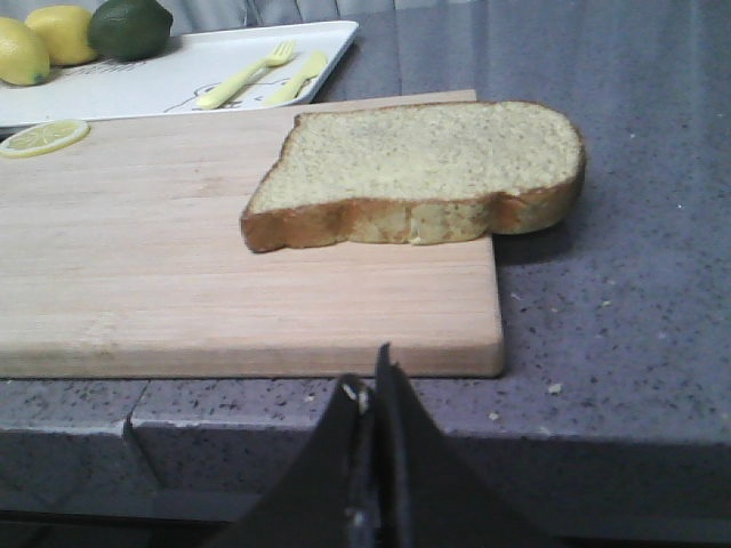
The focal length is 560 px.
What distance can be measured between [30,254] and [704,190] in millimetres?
316

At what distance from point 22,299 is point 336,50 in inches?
16.14

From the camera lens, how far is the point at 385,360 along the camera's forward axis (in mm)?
158

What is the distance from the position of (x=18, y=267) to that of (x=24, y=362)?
0.062 meters

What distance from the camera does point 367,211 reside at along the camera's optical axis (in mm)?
230

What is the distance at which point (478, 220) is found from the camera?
0.222m

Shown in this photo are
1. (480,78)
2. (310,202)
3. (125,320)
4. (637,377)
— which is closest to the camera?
(637,377)

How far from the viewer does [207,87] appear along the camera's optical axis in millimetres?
509

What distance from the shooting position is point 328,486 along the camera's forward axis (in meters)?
0.074

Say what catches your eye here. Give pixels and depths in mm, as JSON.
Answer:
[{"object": "board", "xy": [171, 263], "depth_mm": 242}]

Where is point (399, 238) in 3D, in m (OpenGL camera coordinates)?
(0.015, 0.009, -0.232)

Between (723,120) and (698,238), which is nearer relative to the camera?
(698,238)

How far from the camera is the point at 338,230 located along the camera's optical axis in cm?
23.7

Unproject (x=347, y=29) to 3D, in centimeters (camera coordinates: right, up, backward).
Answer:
(-1.5, 24.7, -60.2)

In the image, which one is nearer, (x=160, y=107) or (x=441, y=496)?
(x=441, y=496)

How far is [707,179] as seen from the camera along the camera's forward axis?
0.273 m

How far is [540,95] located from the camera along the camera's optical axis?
39.8cm

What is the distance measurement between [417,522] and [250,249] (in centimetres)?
18.5
